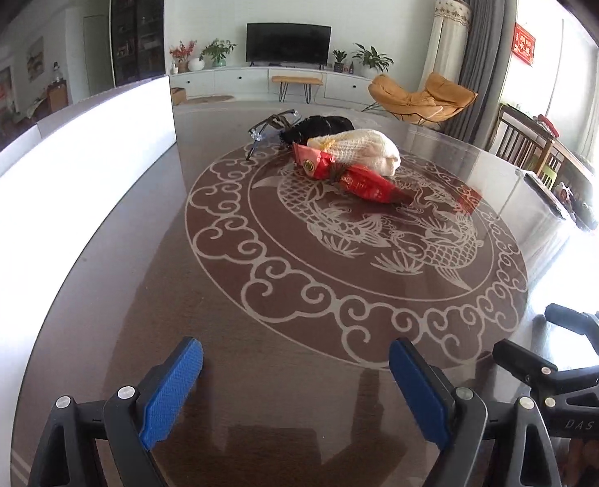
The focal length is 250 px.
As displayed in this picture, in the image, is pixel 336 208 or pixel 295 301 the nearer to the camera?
pixel 295 301

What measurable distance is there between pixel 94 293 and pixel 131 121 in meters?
0.176

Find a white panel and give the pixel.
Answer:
[74,158]

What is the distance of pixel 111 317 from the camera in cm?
12.1

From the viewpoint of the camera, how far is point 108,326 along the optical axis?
0.381ft

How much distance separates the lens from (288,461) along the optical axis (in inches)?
3.21

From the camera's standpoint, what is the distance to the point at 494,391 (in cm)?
10.4

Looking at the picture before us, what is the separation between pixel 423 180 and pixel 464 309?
18.6 centimetres

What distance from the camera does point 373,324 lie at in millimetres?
137

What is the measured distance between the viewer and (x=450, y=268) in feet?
0.584

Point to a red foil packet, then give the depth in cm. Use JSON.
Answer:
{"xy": [354, 177], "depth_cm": 22.0}

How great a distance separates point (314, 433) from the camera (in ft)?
0.303

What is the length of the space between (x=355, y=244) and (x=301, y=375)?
104 millimetres

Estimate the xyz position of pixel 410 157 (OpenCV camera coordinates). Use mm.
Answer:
(163, -130, 333)

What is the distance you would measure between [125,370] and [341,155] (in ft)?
0.833

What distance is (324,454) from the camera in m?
0.085

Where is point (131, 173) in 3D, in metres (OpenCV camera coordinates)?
(-0.176, -0.079, 0.219)

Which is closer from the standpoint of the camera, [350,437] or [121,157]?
[350,437]

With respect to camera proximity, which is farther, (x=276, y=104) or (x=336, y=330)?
(x=276, y=104)

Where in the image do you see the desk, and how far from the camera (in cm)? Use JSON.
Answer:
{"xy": [284, 397], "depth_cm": 10.5}
